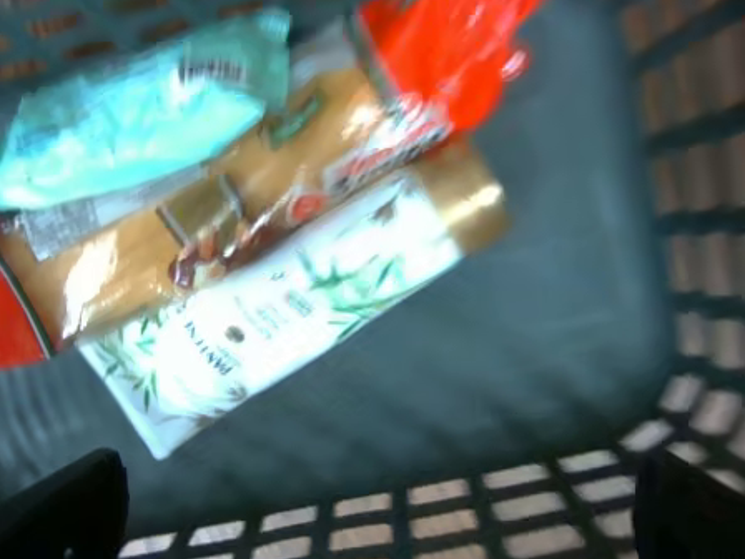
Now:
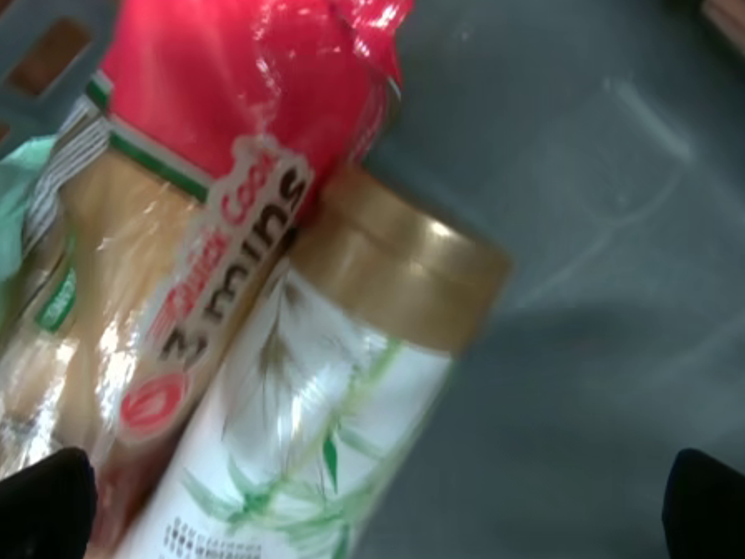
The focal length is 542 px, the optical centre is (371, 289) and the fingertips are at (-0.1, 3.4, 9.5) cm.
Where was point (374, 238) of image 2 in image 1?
[461, 184]
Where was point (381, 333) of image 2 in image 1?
[444, 226]
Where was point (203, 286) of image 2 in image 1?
[371, 165]
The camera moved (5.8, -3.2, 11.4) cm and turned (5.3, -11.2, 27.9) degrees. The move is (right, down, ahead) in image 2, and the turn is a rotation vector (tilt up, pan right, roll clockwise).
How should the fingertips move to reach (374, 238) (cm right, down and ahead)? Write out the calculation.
In image 1: (461, 184)
Lens distortion: small
Without the rotation = (461, 184) rotated by (-5.3, 11.2, -27.9) degrees = (518, 174)
Parallax in x = 518 - 374 = 144 px
Pixels from centre = 518 - 371 = 147 px
Depth = (focal length × move right - pixels from centre × move ahead) / parallax = (542 × 5.8 - 147 × 11.4) / 144 = (3143.6 - 1675.8) / 144 = 1467.8 / 144 = 10.2 cm
Right of the camera = (x - centre x) × depth / focal length = (374 - 371) × 10.2 / 542 = 0.1 cm
Down from the camera = (y - centre y) × depth / focal length = (238 - 289) × 10.2 / 542 = -1.0 cm
From the fingertips = (right, down, depth) - fingertips = (0.1, -1.0, 10.2) - (-0.1, 3.4, 9.5) = (0.2, -4.4, 0.7) cm
Between the fingers? no
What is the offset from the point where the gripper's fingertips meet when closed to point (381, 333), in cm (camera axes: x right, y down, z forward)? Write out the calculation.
In image 1: (444, 226)
Lens distortion: small
Without the rotation = (444, 226) rotated by (-5.3, 11.2, -27.9) degrees = (523, 220)
Parallax in x = 523 - 381 = 142 px
Pixels from centre = 523 - 371 = 152 px
Depth = (focal length × move right - pixels from centre × move ahead) / parallax = (542 × 5.8 - 152 × 11.4) / 142 = (3143.6 - 1732.8) / 142 = 1410.8 / 142 = 9.9 cm
Right of the camera = (x - centre x) × depth / focal length = (381 - 371) × 9.9 / 542 = 0.2 cm
Down from the camera = (y - centre y) × depth / focal length = (333 - 289) × 9.9 / 542 = 0.8 cm
From the fingertips = (right, down, depth) - fingertips = (0.2, 0.8, 9.9) - (-0.1, 3.4, 9.5) = (0.3, -2.6, 0.4) cm
Between the fingers? no
